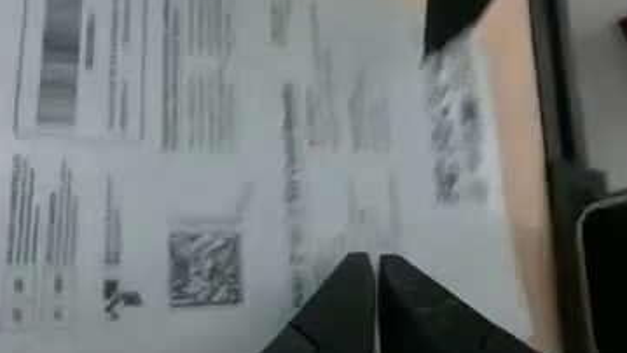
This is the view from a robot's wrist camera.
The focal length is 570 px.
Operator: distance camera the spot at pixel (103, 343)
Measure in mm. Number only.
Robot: 93
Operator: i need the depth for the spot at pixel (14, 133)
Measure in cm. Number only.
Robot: 9.6
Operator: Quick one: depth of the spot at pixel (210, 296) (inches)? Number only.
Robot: 4.0
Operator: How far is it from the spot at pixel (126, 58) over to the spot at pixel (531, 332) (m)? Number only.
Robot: 0.121
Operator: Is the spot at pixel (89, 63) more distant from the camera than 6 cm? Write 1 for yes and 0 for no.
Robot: 1
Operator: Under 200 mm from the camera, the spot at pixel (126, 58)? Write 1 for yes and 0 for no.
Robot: 1
